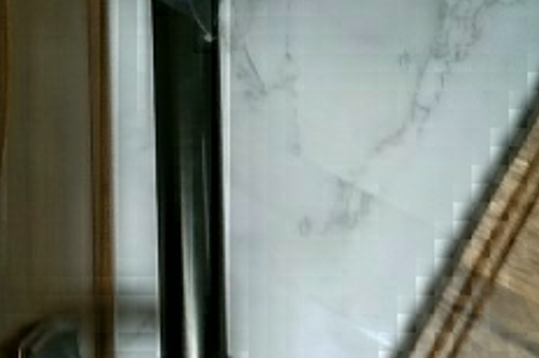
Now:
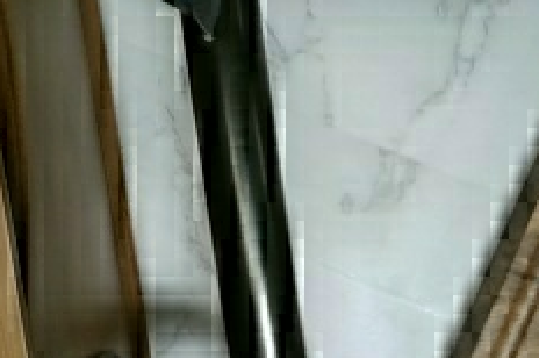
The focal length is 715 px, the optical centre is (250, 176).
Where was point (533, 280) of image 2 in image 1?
[461, 311]
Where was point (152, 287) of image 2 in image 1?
[125, 286]
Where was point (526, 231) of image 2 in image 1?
[458, 265]
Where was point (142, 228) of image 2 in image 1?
[122, 229]
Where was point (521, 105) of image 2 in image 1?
[469, 154]
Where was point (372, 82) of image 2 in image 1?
[338, 120]
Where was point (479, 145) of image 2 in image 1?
[428, 185]
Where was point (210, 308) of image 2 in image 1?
hidden
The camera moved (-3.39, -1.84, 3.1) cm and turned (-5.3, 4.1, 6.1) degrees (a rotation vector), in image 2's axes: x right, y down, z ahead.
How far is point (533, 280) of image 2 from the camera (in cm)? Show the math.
Match in image 1: (461, 311)
Lens distortion: small
With the camera's turn undone = (461, 311) rotated by (5.3, -4.1, -6.1) degrees = (414, 222)
Disparity in x = 414 - 533 = -119 px
Pixels from centre = 414 - 250 = 164 px
Depth = (focal length * move right - pixels from centre * move ahead) / disparity = (715 * (-3.39) - 164 * 3.1) / (-119) = (-2423.85 - 508.4) / (-119) = -2932.25 / (-119) = 24.6 cm
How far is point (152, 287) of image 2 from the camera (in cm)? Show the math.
Match in image 1: (125, 286)
Lens distortion: small
With the camera's turn undone = (125, 286) rotated by (5.3, -4.1, -6.1) degrees = (82, 236)
Disparity in x = 82 - 152 = -70 px
Pixels from centre = 82 - 250 = -168 px
Depth = (focal length * move right - pixels from centre * move ahead) / disparity = (715 * (-3.39) - (-168) * 3.1) / (-70) = (-2423.85 - (-520.8)) / (-70) = -1903.05 / (-70) = 27.2 cm
